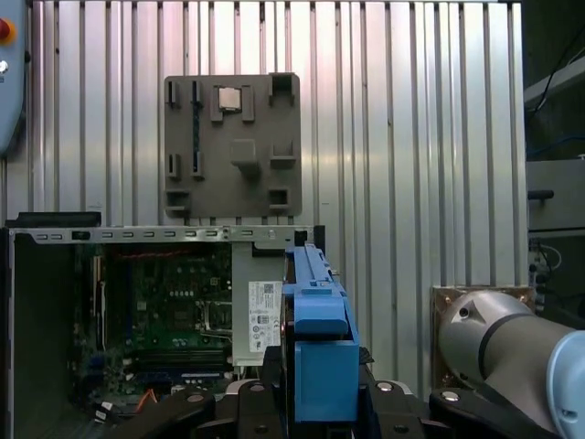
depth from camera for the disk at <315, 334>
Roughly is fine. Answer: 12 cm
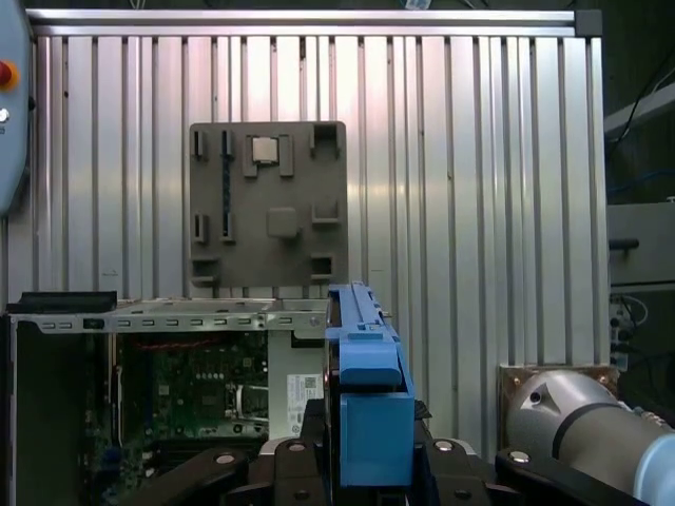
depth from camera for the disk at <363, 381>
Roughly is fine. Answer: 12 cm
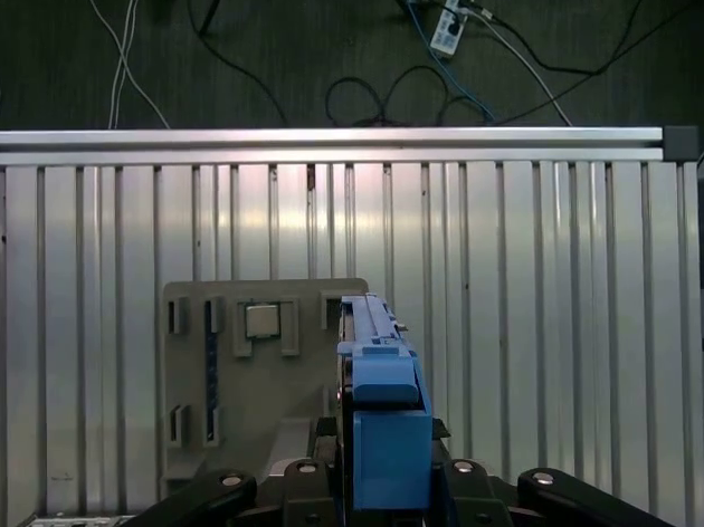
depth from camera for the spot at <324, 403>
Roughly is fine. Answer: 45 cm
